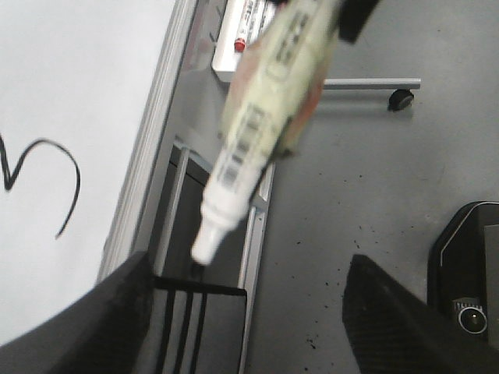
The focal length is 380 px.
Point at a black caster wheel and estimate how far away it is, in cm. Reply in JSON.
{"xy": [401, 97], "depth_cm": 108.6}
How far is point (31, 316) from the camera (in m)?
0.245
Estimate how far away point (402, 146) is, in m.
1.067
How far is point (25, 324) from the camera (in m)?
0.242
